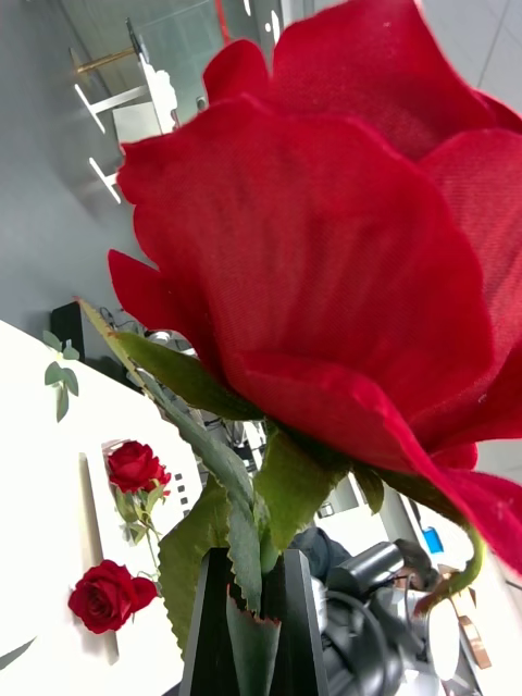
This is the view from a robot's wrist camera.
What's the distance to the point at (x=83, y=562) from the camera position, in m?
0.597 m
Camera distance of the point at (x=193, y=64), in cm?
590.0 cm
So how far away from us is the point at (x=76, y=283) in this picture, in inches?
113.6 in
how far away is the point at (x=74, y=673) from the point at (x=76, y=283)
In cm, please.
271.6 cm
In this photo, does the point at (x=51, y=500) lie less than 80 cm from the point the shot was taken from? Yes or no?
yes
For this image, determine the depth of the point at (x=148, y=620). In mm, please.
696 mm
